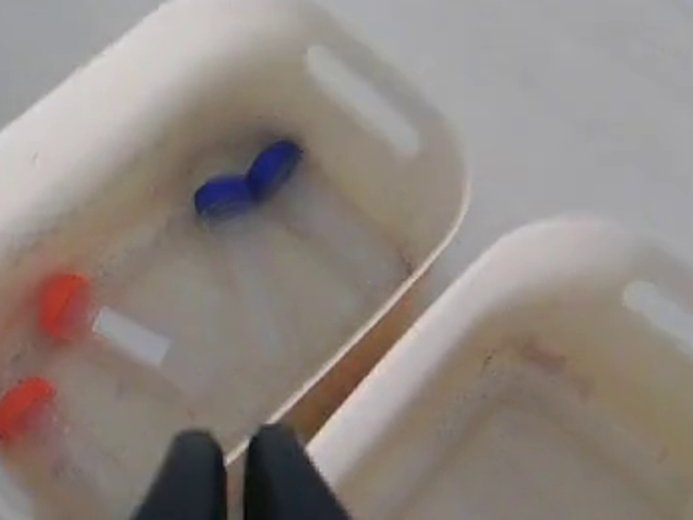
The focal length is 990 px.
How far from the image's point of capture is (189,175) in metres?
0.56

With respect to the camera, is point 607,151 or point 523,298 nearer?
point 523,298

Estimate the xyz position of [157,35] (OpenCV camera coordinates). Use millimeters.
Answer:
(-88, -106, 456)

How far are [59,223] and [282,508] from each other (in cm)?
42.7

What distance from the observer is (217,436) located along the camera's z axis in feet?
1.73

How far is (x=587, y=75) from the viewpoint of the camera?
0.64 m

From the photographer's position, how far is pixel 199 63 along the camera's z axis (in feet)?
1.60

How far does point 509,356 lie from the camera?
1.717ft

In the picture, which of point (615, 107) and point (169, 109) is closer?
point (169, 109)

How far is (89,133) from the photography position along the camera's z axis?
0.47m

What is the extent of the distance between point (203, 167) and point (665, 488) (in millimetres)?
296

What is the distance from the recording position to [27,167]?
0.46 metres

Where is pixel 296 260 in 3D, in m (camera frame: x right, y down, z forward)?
(-0.029, 0.000, 0.573)

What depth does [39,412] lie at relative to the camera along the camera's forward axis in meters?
0.53

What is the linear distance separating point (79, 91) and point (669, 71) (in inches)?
14.97

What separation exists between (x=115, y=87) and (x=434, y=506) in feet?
0.88

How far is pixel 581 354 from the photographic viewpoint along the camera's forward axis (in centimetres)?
49.4

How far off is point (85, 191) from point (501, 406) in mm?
244

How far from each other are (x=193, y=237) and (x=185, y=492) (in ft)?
1.59

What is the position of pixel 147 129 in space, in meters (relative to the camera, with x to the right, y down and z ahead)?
(-0.101, -0.067, 0.495)
